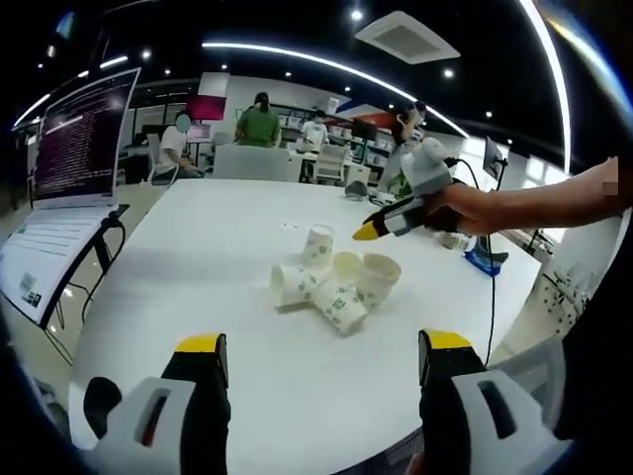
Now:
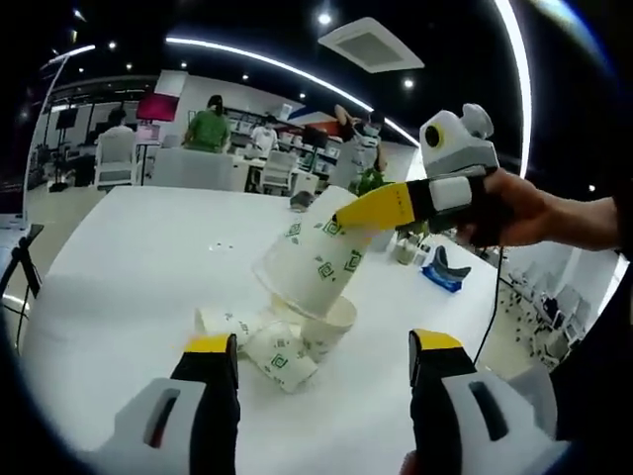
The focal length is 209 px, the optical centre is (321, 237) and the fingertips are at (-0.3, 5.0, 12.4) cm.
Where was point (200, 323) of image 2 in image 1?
[278, 275]
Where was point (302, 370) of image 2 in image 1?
[356, 312]
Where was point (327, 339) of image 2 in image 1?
[377, 293]
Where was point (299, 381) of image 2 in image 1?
[353, 322]
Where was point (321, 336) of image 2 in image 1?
[372, 290]
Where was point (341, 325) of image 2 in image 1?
[389, 278]
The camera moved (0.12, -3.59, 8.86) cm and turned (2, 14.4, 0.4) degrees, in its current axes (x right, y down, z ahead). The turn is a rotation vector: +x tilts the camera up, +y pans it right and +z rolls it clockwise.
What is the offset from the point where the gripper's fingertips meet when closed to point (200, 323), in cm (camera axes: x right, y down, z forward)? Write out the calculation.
Match in image 1: (278, 275)
Lens distortion: too large to triangulate
Depth by eye ≈ 23.6 cm
Right of the camera ≈ -16.8 cm
Down from the camera ≈ 11.8 cm
Offset = (right, down, depth) − fingertips = (-16.8, 11.8, 23.6) − (-0.3, 5.0, 12.4) = (-16.5, 6.8, 11.2) cm
Between the fingers? no
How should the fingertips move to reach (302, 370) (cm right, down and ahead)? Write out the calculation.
Match in image 1: (356, 312)
Lens distortion: too large to triangulate
Depth by eye ≈ 21.6 cm
Right of the camera ≈ -2.4 cm
Down from the camera ≈ 16.1 cm
Offset = (right, down, depth) − fingertips = (-2.4, 16.1, 21.6) − (-0.3, 5.0, 12.4) = (-2.1, 11.1, 9.2) cm
Between the fingers? no
